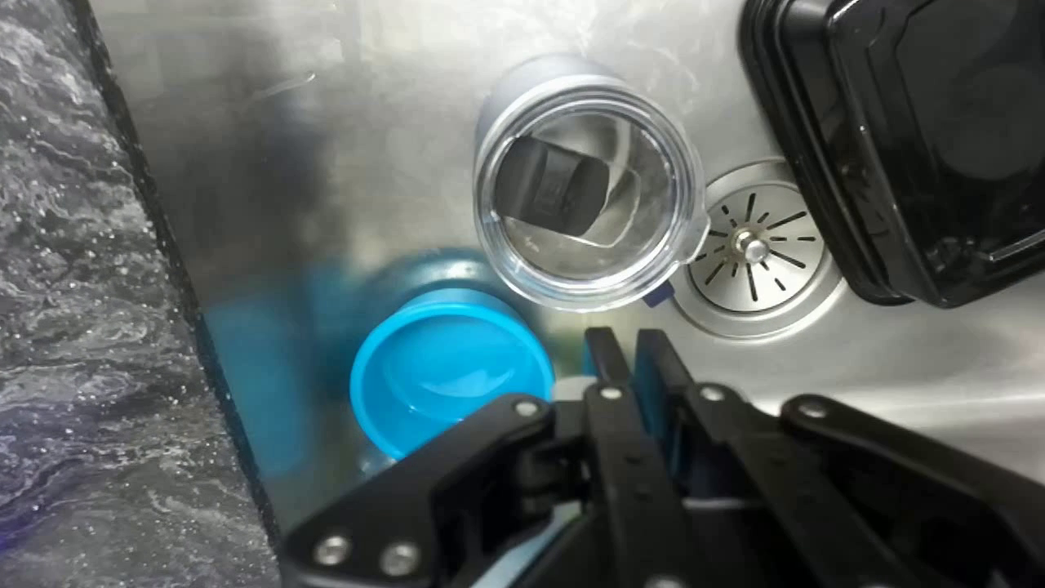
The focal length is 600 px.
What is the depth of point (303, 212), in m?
0.343
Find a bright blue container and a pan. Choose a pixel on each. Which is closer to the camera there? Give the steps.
Bright blue container: pixel (449, 367), depth ≈ 38.8 cm
Pan: pixel (962, 139), depth ≈ 28.7 cm
Compare the depths: 28.7 < 38.8
Answer: pan
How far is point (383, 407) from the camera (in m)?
0.379
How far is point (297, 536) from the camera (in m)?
0.086
